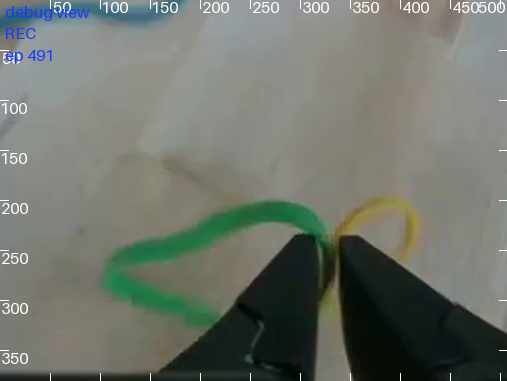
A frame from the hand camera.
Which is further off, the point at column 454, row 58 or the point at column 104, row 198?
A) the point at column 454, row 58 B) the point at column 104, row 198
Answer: A
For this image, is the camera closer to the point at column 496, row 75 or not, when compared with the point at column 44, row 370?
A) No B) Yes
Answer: A
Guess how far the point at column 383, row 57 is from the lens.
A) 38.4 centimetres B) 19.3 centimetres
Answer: B
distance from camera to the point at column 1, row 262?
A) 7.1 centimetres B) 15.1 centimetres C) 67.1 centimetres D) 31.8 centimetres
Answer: B
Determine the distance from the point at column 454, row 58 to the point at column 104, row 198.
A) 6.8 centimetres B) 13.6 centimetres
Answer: B
